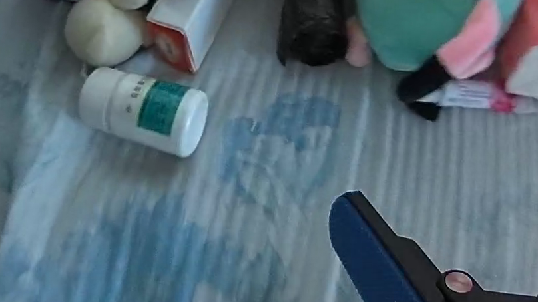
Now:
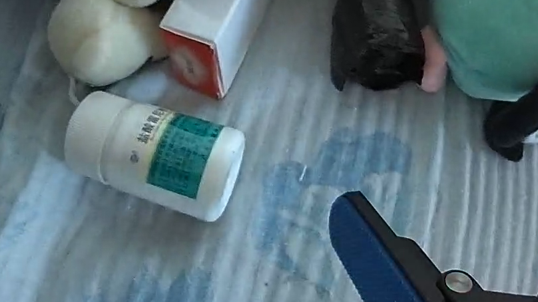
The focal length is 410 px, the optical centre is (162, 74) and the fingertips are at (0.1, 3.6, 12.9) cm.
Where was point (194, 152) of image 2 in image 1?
[168, 104]
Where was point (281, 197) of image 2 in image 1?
[236, 142]
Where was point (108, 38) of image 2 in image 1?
[110, 33]
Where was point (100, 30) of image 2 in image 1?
[104, 27]
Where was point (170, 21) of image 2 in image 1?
[153, 16]
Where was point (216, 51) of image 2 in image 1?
[186, 36]
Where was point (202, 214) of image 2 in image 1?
[176, 150]
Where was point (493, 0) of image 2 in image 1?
out of view
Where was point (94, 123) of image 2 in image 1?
[99, 87]
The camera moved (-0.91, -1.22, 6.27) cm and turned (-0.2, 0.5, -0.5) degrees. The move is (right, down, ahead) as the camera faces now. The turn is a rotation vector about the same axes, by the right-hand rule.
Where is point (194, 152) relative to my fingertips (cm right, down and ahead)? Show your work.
In image 1: (168, 104)
Lens distortion: small
Corrected for the turn = (168, 104) rotated by (0.2, -0.5, 0.5) degrees = (164, 103)
Shift in y = 103 − 152 = -49 px
Pixels from centre = 103 − 74 = 29 px
Depth = (focal length × move down − pixels from centre × move ahead) ÷ shift = (410 × (-1.22) − 29 × 6.27) ÷ (-49) = (-500.2 − 181.83) ÷ (-49) = -682.03 ÷ (-49) = 13.9 cm
Right of the camera = (x − centre x) × depth ÷ focal length = (194 − 162) × 13.9 ÷ 410 = 1.1 cm
Down from the camera = (y − centre y) × depth ÷ focal length = (152 − 74) × 13.9 ÷ 410 = 2.6 cm
Offset = (right, down, depth) − fingertips = (1.1, 2.6, 13.9) − (0.1, 3.6, 12.9) = (1.0, -1.0, 1.0) cm
Between the fingers? maybe
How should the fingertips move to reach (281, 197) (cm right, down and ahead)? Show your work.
In image 1: (236, 142)
Lens distortion: too large to triangulate
Depth by eye ≈ 14.8 cm
Right of the camera ≈ 4.6 cm
Down from the camera ≈ 4.7 cm
Offset = (right, down, depth) − fingertips = (4.6, 4.7, 14.8) − (0.1, 3.6, 12.9) = (4.5, 1.1, 1.9) cm
Between the fingers? no
